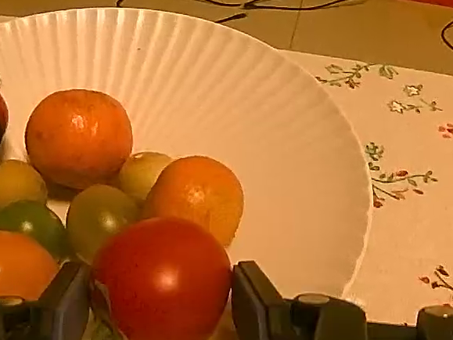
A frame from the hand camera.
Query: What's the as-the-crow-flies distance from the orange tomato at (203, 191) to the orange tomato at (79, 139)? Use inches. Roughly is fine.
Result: 2 inches
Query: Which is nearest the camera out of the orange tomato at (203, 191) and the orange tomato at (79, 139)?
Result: the orange tomato at (203, 191)
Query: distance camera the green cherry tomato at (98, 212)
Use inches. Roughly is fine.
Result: 8 inches
